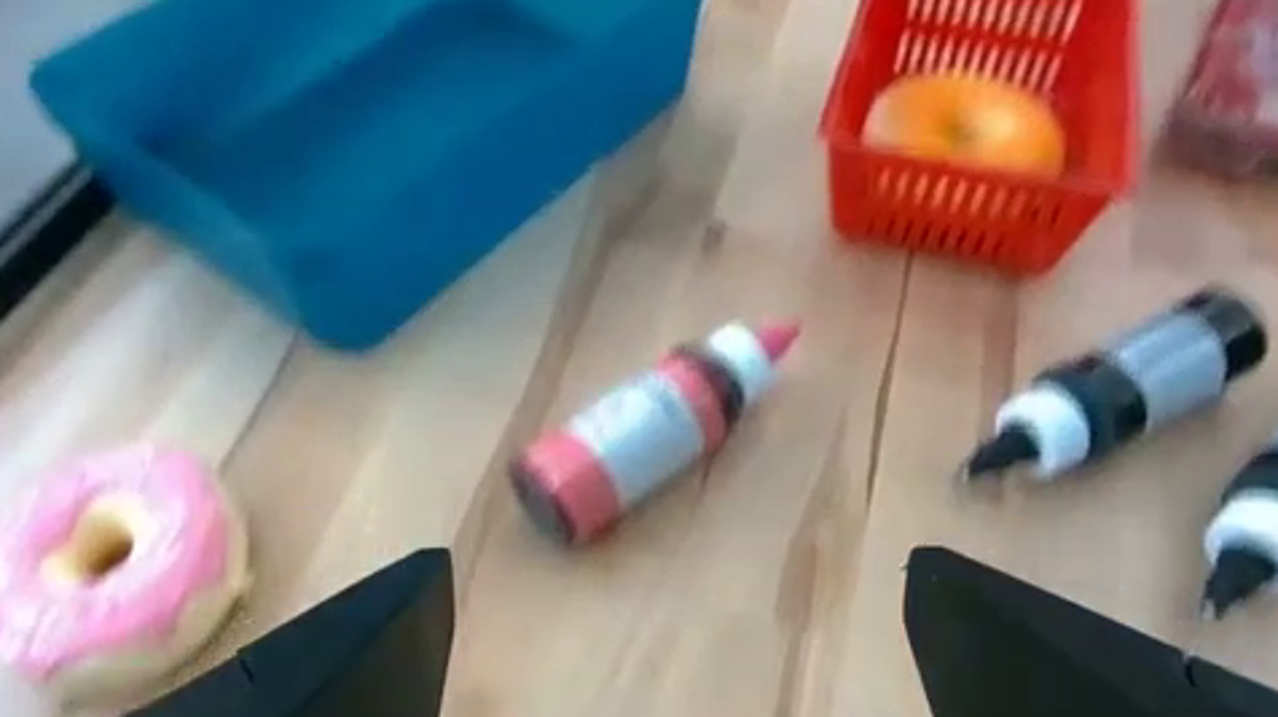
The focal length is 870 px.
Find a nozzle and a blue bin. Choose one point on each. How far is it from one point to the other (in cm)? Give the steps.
Nozzle: at (1247, 570), depth ≈ 25.6 cm
Blue bin: at (339, 111), depth ≈ 44.4 cm
Offset across the image ≈ 38.5 cm
Depth offset = 44.4 − 25.6 = 18.8 cm
Total distance = √(offset across the image² + depth offset²) = √(38.5² + 18.8²) = 42.8 cm
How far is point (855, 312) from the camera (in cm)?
35.1
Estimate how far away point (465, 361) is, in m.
0.35
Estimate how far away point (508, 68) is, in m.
0.46
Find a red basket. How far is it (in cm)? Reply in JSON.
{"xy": [1032, 28], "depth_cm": 39.9}
